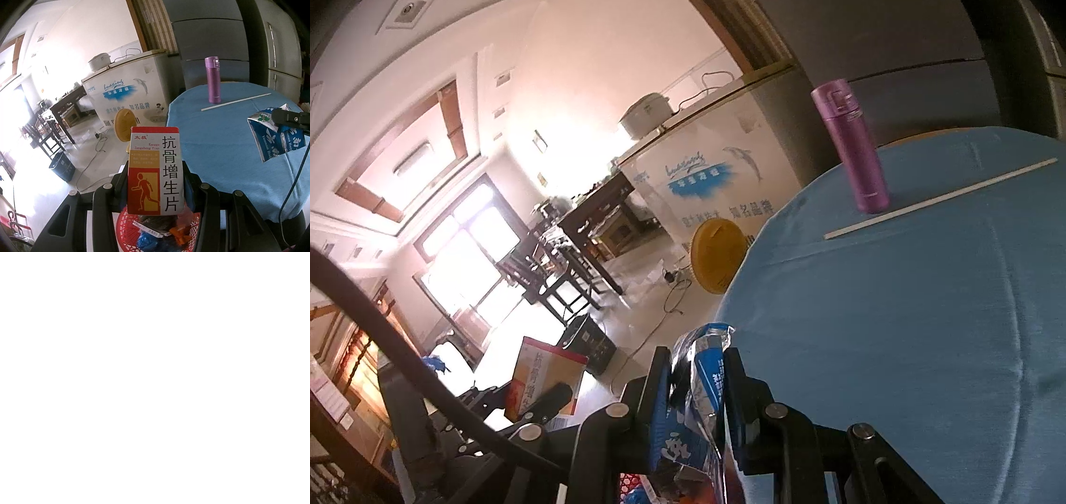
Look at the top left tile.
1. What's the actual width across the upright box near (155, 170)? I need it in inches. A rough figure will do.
2 inches.
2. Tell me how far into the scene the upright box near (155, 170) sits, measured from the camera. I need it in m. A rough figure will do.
0.10 meters.
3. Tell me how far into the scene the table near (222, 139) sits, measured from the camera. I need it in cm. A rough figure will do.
34 centimeters.
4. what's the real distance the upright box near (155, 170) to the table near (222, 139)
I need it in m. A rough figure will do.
0.33 meters.
